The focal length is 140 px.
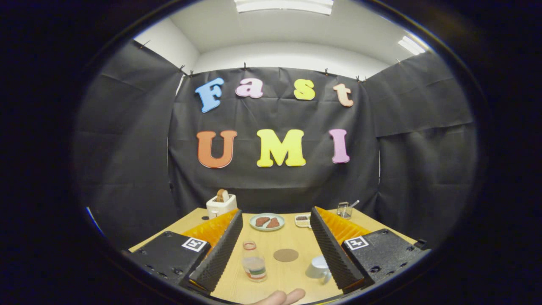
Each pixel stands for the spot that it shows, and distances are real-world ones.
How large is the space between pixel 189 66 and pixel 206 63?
20.3 centimetres

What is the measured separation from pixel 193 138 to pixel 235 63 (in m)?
0.931

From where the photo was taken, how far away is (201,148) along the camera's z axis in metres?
0.919

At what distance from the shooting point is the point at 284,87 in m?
1.006

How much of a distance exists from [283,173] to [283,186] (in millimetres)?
107

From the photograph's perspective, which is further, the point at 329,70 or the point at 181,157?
the point at 329,70

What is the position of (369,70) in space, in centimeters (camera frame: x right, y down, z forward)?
(125.5, -129.0, 110.6)

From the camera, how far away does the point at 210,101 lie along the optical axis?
95.3cm

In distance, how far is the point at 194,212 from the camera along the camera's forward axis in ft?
2.502

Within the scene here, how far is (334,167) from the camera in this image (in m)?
0.955

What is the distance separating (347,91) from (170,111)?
62.72 inches

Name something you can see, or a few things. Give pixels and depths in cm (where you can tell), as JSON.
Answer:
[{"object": "counter", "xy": [296, 275]}, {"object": "white cup", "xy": [319, 269]}, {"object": "bottle", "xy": [254, 263]}, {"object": "round coaster", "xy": [286, 255], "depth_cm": 37.4}]

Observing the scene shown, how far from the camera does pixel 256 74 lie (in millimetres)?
1004

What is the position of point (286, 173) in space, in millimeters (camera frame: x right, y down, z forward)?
(80, 154, 947)

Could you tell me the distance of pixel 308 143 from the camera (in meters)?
0.980

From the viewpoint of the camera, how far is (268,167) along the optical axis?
0.948 meters
